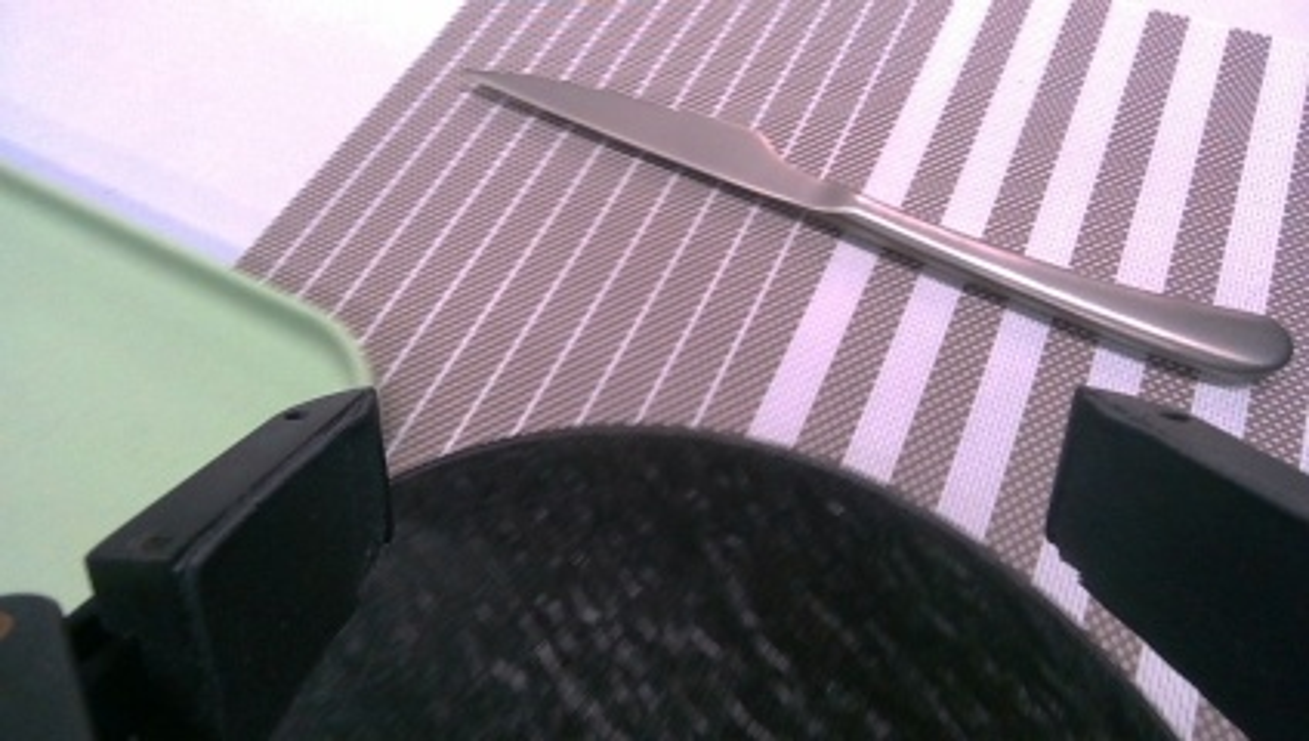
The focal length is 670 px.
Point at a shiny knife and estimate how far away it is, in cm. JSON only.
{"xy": [865, 208], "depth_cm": 17.9}
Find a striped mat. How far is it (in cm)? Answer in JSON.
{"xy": [649, 310], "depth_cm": 17.6}
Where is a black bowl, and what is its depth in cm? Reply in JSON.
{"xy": [727, 603], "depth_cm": 12.7}
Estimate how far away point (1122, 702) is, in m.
0.111
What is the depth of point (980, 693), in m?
0.115
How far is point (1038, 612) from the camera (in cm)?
11.7
